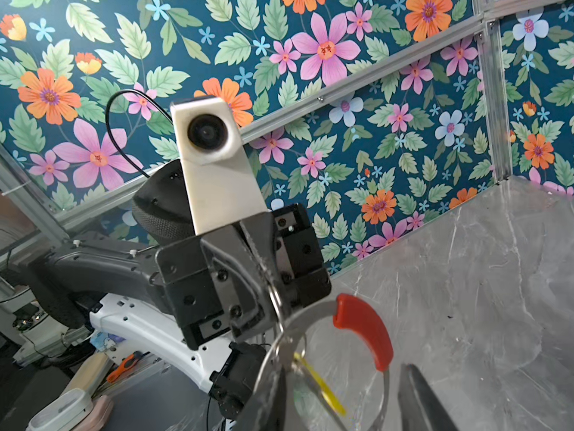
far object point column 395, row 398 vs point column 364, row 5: point column 364, row 5
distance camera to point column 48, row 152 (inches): 25.5
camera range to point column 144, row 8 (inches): 22.8
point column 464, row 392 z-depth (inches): 15.2
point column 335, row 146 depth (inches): 27.7
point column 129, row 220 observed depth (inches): 27.9
